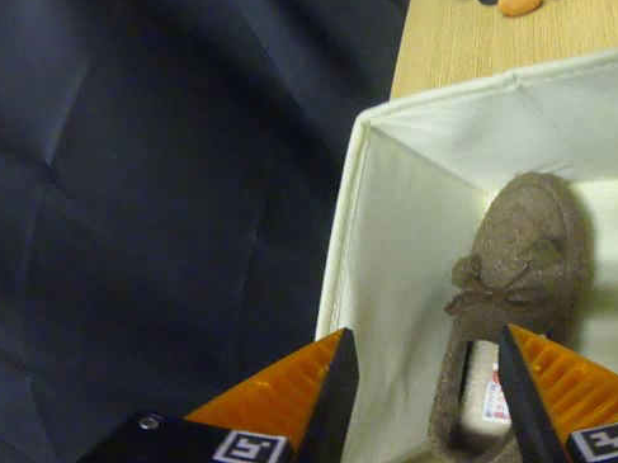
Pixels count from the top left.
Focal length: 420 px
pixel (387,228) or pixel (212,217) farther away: Pixel (212,217)
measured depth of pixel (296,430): 3.6 inches
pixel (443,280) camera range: 10.5 inches
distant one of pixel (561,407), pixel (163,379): Pixel (163,379)
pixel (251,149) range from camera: 29.4 inches
